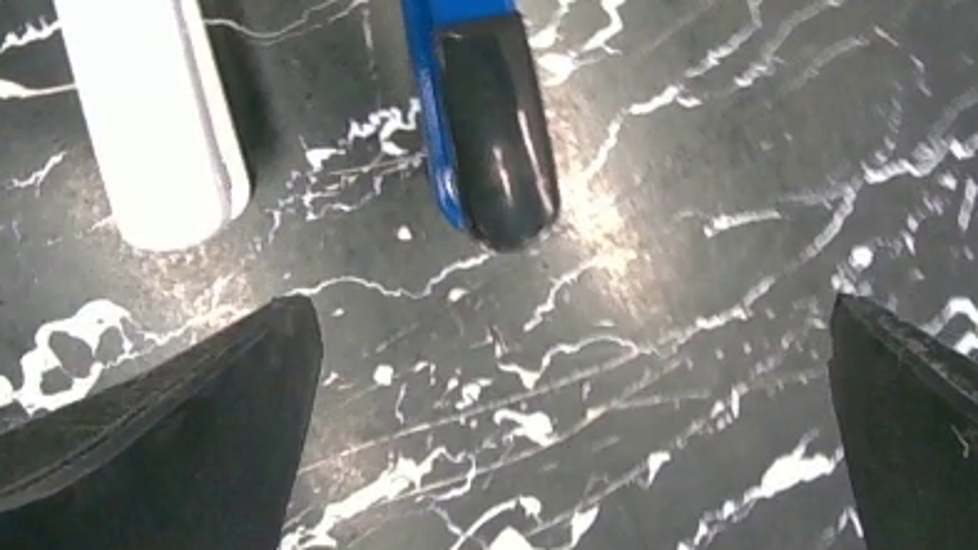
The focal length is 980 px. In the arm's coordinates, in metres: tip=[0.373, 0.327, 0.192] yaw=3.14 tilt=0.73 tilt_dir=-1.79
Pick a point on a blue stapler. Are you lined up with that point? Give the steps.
Blue stapler: at (489, 148)
Where the gripper would land if lowered vertically: (492, 197)
Offset right in the picture: about -0.001 m
Offset up in the picture: about 0.014 m
Picture right, in the arm's axes = (cos(yaw), sin(yaw)) = (cos(3.14), sin(3.14)) = (-1.000, 0.002)
Picture up, in the arm's axes = (-sin(yaw), cos(yaw)) = (-0.002, -1.000)
Move = offset right * picture right + offset up * picture up = -0.001 * (-1.000, 0.002) + 0.014 * (-0.002, -1.000) = (0.001, -0.014) m
Goal = tip + move = (0.373, 0.327) + (0.001, -0.014) = (0.374, 0.313) m
Distance to move = sqrt(0.001^2 + (-0.014)^2) = 0.014 m
Lined up (within 0.02 m)? 0.014 < 0.02, so yes
